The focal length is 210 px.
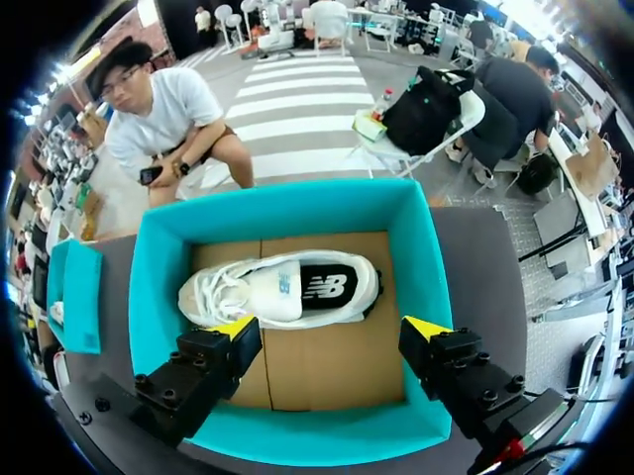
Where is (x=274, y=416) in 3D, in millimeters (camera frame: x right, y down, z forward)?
(-83, 259, 224)

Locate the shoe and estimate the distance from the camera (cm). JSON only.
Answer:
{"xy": [281, 289], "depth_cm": 21.4}

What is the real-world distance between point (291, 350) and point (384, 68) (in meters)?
3.19

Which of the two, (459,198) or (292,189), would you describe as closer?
(292,189)

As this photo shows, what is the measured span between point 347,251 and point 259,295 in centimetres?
16.0

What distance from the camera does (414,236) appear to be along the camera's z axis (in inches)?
9.24

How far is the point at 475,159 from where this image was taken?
55.47 inches

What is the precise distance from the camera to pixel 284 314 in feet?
0.69

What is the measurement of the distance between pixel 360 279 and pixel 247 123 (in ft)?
6.30

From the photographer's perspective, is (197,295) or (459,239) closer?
(197,295)

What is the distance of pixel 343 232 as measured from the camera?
13.16 inches

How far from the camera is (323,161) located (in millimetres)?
1354

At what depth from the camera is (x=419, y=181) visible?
51.31 inches

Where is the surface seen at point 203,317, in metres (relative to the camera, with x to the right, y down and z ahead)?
(-0.160, 0.093, 0.216)

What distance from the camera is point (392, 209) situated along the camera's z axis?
27.2 cm

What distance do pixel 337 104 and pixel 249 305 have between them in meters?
1.97

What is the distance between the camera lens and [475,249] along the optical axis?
1.111 feet

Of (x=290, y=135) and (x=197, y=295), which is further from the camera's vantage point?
(x=290, y=135)

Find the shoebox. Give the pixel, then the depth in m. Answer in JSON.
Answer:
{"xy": [157, 298], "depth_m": 0.217}
